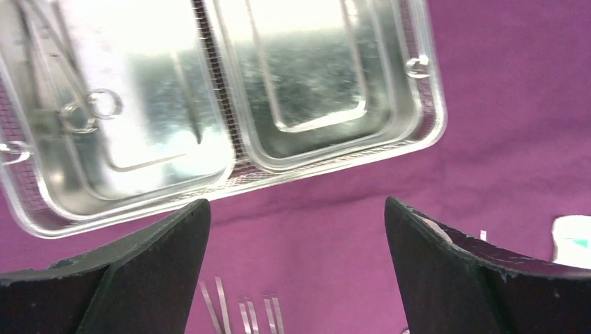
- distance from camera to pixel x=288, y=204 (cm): 31.2
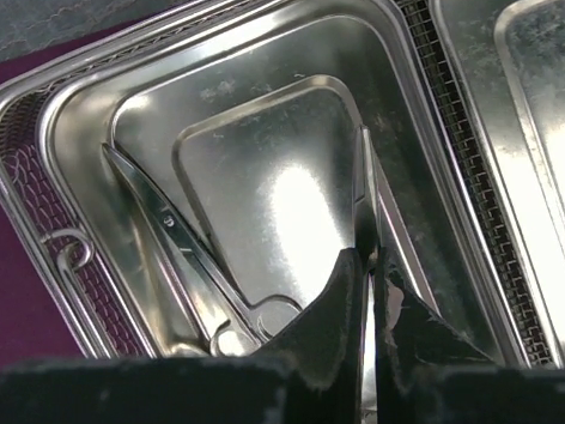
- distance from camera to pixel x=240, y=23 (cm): 20.8
